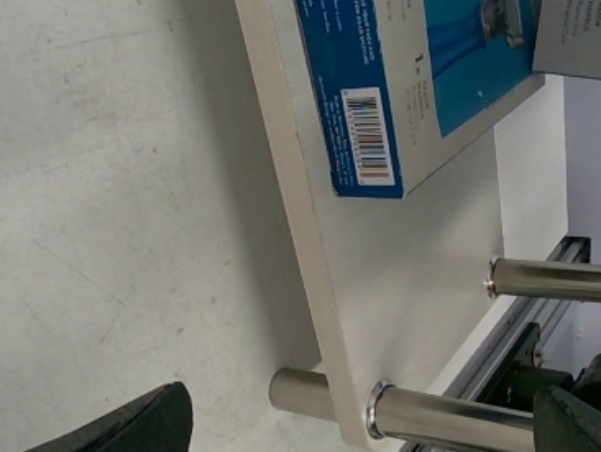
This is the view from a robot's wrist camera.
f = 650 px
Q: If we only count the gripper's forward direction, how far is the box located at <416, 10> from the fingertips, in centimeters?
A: It's 16.9 cm.
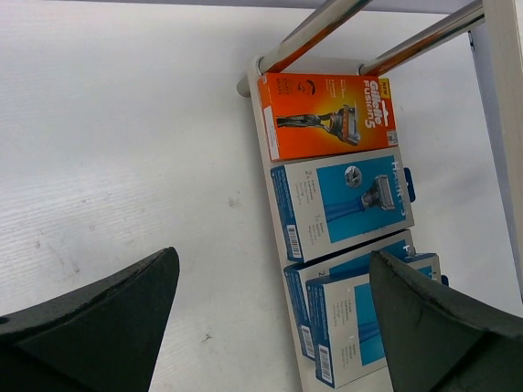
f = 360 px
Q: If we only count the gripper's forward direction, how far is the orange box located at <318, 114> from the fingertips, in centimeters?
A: It's 28.8 cm.
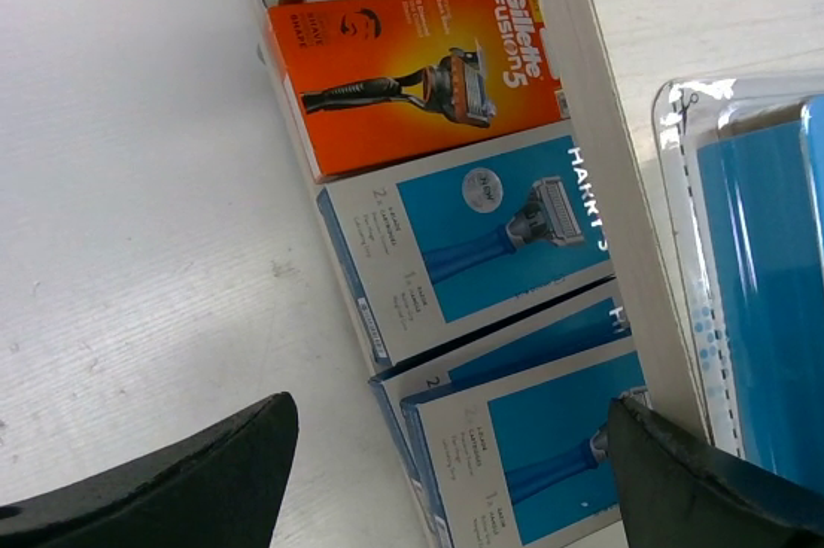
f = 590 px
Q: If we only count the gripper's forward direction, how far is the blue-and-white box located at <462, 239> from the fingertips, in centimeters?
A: It's 19.9 cm.
